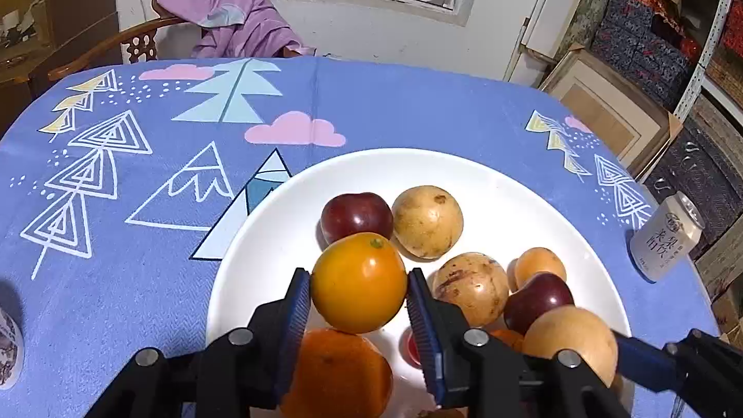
I'm curious, is the larger orange fruit seen at x=360, y=279 wider than 5 cm? Answer: no
right or left: where does the white plate seen at x=242, y=282 have to go to get to the blue patterned cloth seen at x=93, y=223? Answer: left
Horizontally in the photo, is the path from the larger orange fruit seen at x=360, y=279 to the white plate seen at x=242, y=282 to the right or to the left? Answer: left
To get the blue patterned cloth seen at x=93, y=223 over to the larger orange fruit seen at x=360, y=279, would it have to move closer to the camera or farther from the camera? Answer: closer
